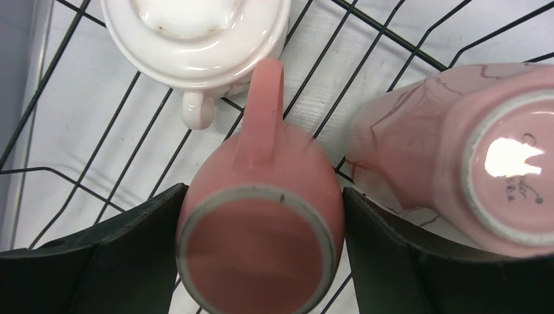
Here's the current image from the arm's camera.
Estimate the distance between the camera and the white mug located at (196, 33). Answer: I'd estimate 145 mm.
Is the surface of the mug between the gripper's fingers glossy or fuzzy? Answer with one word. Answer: Glossy
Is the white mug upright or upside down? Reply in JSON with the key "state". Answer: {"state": "upside down"}
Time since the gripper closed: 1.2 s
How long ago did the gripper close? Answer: The gripper closed 1.2 s ago.
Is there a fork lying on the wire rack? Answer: No, there's no fork.
